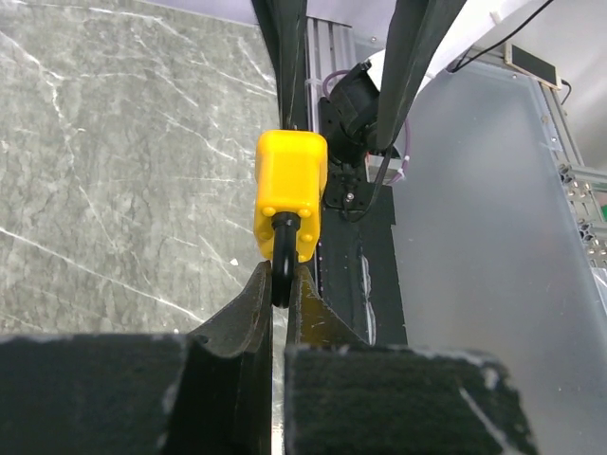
**What is the depth value of the spot at (140, 438)? Answer in cm.**
3.0 centimeters

**Say which is more distant from the camera: the spot at (241, 244) or the spot at (384, 183).**
The spot at (384, 183)

**The spot at (521, 83) — depth? Answer in cm.**
80.0 centimeters

**Distance from camera: which is greater, the spot at (190, 130) or the spot at (75, 289)?**
The spot at (190, 130)

**Between the spot at (80, 163) and the spot at (384, 183), what's the distance? Answer in cm.**
42.3 centimeters

**What's the camera depth reading for the spot at (80, 163)? Answer in cm.**
46.0 centimeters

